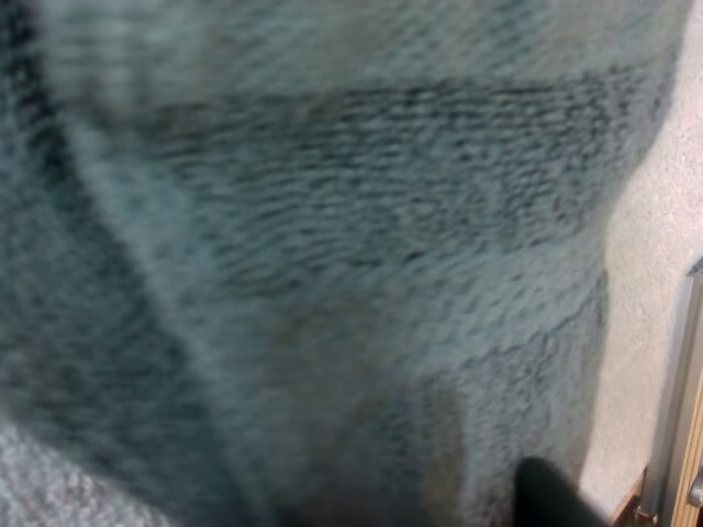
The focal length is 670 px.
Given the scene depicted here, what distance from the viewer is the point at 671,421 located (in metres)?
0.382

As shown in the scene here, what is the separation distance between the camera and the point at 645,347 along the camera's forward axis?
0.308 meters

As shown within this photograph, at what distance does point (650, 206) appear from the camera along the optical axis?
0.253 m

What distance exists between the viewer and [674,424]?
0.383 metres

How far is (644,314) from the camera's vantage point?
11.42 inches

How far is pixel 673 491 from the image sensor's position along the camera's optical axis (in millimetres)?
391

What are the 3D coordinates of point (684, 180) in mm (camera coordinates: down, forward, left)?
(-39, 278, -132)

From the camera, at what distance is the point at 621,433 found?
32.2 centimetres

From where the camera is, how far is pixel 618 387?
0.294m

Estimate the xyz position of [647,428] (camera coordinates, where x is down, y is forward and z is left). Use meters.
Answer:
(0.083, 0.363, -0.152)

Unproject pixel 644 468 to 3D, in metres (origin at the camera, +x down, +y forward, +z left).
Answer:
(0.110, 0.383, -0.158)

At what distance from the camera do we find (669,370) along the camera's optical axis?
1.185 ft
